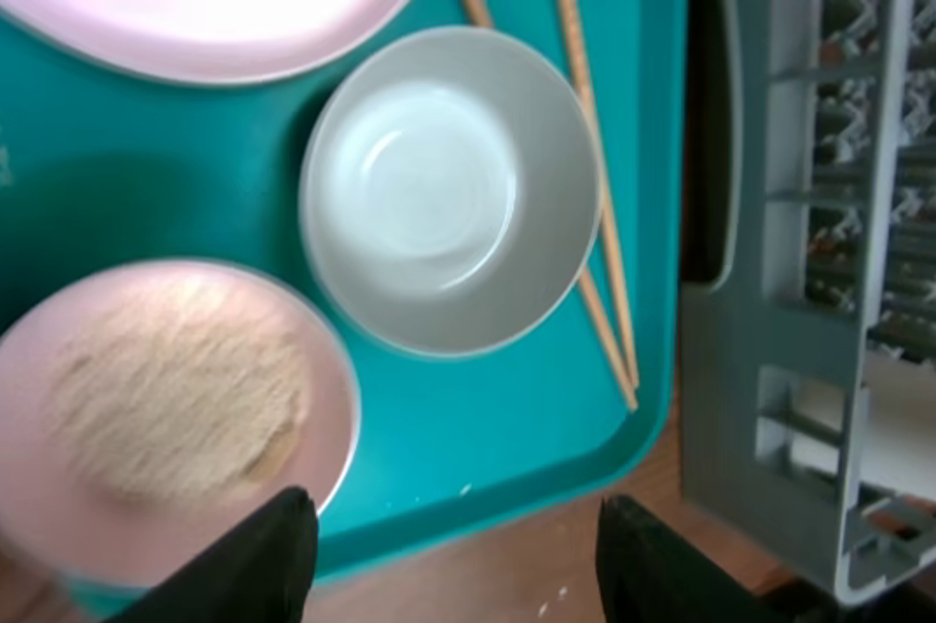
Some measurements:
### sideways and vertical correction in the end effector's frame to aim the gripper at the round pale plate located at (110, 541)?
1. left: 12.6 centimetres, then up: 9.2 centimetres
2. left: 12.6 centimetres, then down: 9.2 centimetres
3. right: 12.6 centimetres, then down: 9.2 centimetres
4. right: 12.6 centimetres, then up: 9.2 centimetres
2. left: 12.6 centimetres, then down: 9.2 centimetres

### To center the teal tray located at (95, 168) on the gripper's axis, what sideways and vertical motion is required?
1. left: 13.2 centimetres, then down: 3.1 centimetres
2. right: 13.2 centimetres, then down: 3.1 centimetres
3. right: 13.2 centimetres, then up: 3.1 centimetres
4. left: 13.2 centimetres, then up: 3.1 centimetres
4. left: 13.2 centimetres, then up: 3.1 centimetres

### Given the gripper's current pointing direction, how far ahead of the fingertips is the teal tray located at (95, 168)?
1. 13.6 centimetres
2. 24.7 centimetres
1. 13.6 centimetres

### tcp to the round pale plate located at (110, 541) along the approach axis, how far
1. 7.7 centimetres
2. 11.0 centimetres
1. 7.7 centimetres

